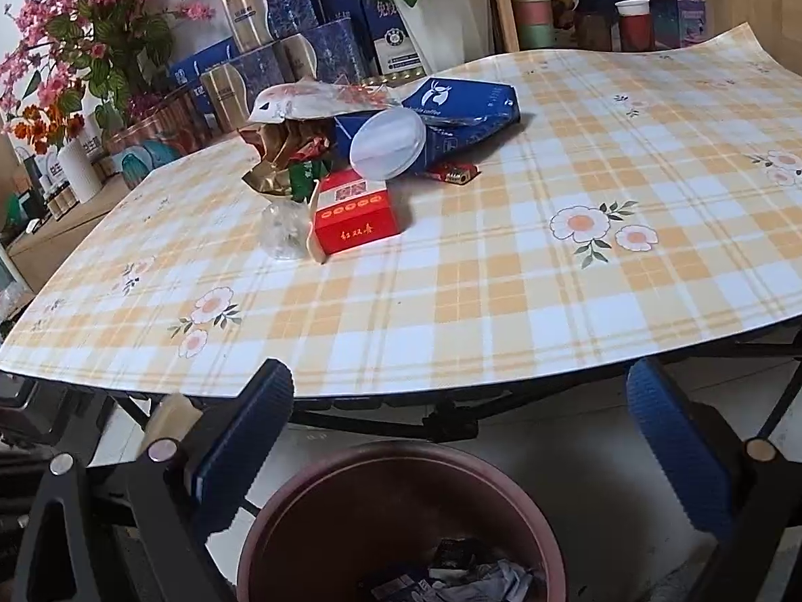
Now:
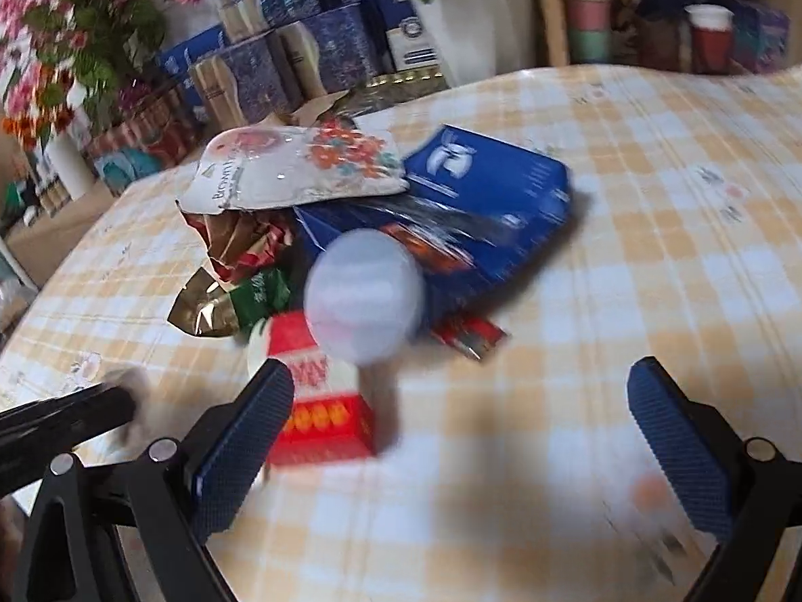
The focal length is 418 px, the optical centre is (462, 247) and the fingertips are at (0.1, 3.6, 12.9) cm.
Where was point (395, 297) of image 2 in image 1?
[413, 134]
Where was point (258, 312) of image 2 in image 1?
[306, 184]
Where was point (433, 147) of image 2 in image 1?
[423, 91]
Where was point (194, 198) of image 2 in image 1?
[259, 118]
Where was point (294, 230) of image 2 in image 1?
[330, 136]
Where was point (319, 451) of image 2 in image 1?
[360, 227]
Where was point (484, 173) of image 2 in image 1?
[457, 99]
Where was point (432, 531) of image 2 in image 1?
[440, 258]
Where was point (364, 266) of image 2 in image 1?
[391, 123]
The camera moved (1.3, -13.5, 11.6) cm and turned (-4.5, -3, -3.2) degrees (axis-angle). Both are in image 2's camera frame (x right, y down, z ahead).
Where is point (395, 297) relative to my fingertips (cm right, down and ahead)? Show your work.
Same point in image 1: (413, 134)
Lens distortion: small
With the camera's turn undone = (413, 134) rotated by (4.5, 3, 3.2) degrees = (442, 97)
Disparity in y = 97 − 297 = -200 px
Pixels from centre = 97 − 247 = -150 px
Depth = (focal length × move down − pixels from centre × move ahead) ÷ disparity = (418 × (-13.5) − (-150) × 11.6) ÷ (-200) = (-5643 − (-1740)) ÷ (-200) = -3903 ÷ (-200) = 19.5 cm
Right of the camera = (x − centre x) × depth ÷ focal length = (395 − 462) × 19.5 ÷ 418 = -3.1 cm
Down from the camera = (y − centre y) × depth ÷ focal length = (297 − 247) × 19.5 ÷ 418 = 2.3 cm
Offset = (right, down, depth) − fingertips = (-3.1, 2.3, 19.5) − (0.1, 3.6, 12.9) = (-3.2, -1.3, 6.6) cm
Between the fingers? no
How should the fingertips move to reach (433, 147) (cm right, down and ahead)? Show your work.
Same point in image 1: (423, 91)
Lens distortion: too large to triangulate
Depth by eye ≈ 32.2 cm
Right of the camera ≈ -2.3 cm
Down from the camera ≈ -7.9 cm
Offset = (right, down, depth) − fingertips = (-2.3, -7.9, 32.2) − (0.1, 3.6, 12.9) = (-2.4, -11.5, 19.3) cm
Between the fingers? no
